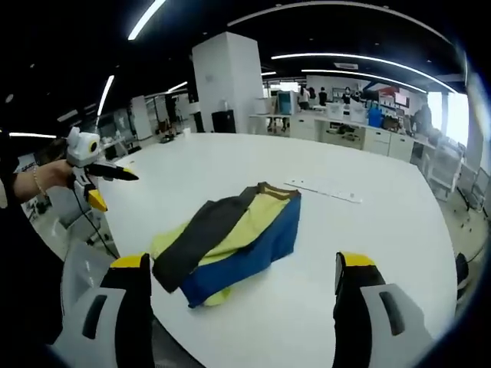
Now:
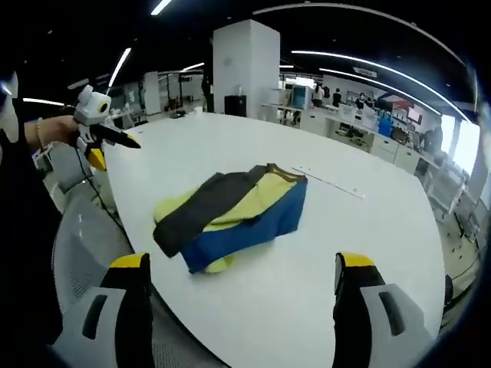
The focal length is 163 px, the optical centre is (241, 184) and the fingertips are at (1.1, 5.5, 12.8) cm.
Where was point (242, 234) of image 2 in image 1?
[237, 265]
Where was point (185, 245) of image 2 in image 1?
[183, 280]
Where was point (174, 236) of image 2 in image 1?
[172, 272]
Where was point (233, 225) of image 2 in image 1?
[228, 255]
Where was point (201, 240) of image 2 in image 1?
[198, 274]
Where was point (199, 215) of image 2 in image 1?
[194, 249]
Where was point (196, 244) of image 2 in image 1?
[193, 279]
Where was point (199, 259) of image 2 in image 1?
[197, 293]
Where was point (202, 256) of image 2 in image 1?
[201, 290]
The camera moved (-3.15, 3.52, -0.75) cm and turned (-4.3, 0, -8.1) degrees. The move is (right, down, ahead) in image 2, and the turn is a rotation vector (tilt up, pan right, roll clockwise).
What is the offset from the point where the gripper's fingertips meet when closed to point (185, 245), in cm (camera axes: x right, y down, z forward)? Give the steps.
Match in image 1: (183, 280)
Lens distortion: too large to triangulate
Estimated depth ≈ 30.8 cm
Right of the camera ≈ -11.7 cm
Down from the camera ≈ 12.7 cm
From the fingertips = (right, down, depth) − fingertips = (-11.7, 12.7, 30.8) − (1.1, 5.5, 12.8) = (-12.8, 7.2, 18.0) cm
Between the fingers? no
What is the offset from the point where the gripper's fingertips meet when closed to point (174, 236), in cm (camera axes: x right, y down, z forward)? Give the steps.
Match in image 1: (172, 272)
Lens distortion: too large to triangulate
Estimated depth ≈ 32.0 cm
Right of the camera ≈ -14.6 cm
Down from the camera ≈ 11.3 cm
From the fingertips = (right, down, depth) − fingertips = (-14.6, 11.3, 32.0) − (1.1, 5.5, 12.8) = (-15.7, 5.8, 19.2) cm
Between the fingers? no
